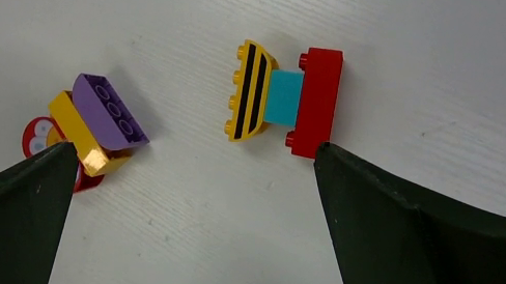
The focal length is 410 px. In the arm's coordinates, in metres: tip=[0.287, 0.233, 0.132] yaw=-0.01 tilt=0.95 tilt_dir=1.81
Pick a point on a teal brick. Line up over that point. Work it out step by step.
Teal brick: pixel (283, 101)
Going straight down, the gripper lands at: (254, 138)
Error right in the image ≈ 0.018 m
Error up in the image ≈ 0.021 m
Image right, in the arm's axes = (cos(yaw), sin(yaw)) = (cos(-0.01), sin(-0.01)) = (1.000, -0.010)
Image up, in the arm's axes = (-sin(yaw), cos(yaw)) = (0.010, 1.000)
Move = error right × image right + error up × image up = 0.018 × (1.000, -0.010) + 0.021 × (0.010, 1.000) = (0.018, 0.021) m
Target = tip + move = (0.287, 0.233) + (0.018, 0.021) = (0.305, 0.254) m
Distance to move = √(0.018² + 0.021²) = 0.028 m
Lined up before the move (within 0.02 m)? 0.028 ≥ 0.02, so no
